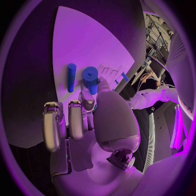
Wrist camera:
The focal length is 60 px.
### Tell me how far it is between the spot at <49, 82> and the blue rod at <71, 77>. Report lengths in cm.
approx. 4.7cm

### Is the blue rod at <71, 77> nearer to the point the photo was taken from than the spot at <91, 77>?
yes

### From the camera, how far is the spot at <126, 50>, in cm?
approx. 14.7cm

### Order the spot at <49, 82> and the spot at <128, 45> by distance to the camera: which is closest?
the spot at <49, 82>

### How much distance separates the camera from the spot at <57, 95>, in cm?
approx. 10.8cm

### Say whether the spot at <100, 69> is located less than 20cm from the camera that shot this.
yes

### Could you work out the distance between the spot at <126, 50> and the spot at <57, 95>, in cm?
approx. 23.7cm

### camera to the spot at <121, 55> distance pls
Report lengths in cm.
approx. 15.5cm

